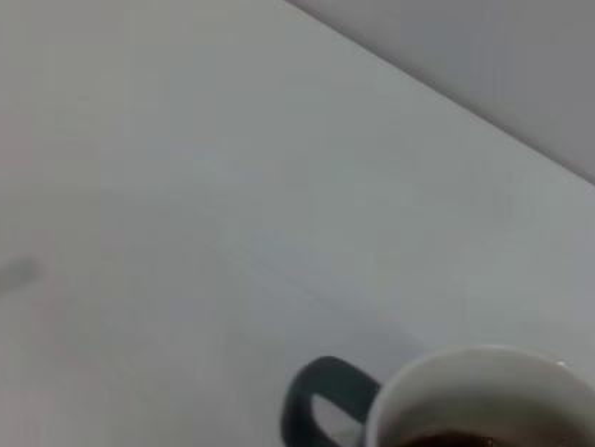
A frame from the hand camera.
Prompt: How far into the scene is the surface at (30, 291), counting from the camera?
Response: Approx. 15.4 inches.

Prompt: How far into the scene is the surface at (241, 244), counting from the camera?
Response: Approx. 16.4 inches.

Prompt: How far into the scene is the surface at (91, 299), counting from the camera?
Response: Approx. 15.3 inches.

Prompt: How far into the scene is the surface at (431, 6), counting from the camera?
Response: Approx. 19.0 inches.

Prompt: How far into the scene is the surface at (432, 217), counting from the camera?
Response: Approx. 17.0 inches.

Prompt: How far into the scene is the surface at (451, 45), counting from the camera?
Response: Approx. 19.1 inches.

